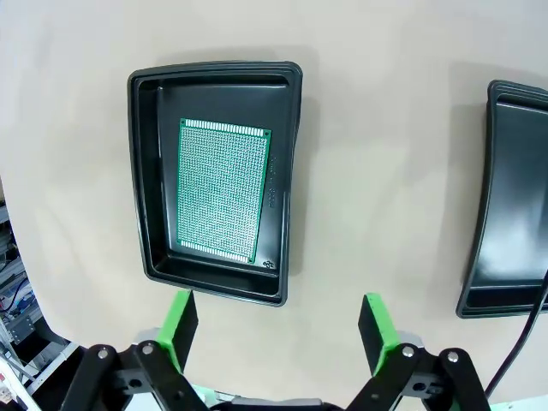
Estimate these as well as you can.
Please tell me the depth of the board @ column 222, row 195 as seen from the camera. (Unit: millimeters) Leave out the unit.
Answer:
259
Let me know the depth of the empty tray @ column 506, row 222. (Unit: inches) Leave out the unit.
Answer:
8.3
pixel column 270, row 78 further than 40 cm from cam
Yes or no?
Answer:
no
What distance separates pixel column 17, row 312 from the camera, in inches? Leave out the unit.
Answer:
47.0
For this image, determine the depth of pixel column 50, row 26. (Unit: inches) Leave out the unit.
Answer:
9.4
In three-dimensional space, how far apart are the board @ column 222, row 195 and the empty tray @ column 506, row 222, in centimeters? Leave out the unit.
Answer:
25.1
